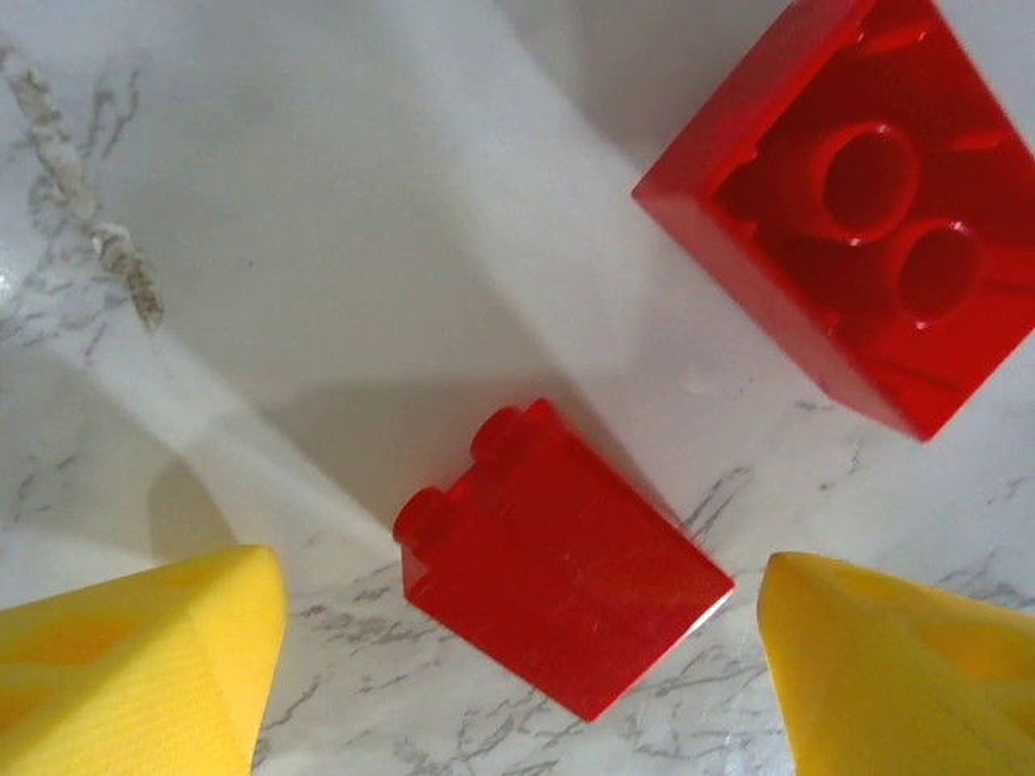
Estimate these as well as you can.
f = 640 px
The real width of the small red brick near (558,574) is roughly 0.041 m.
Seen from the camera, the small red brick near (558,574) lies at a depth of 0.087 m.
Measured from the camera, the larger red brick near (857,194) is 0.074 m away.
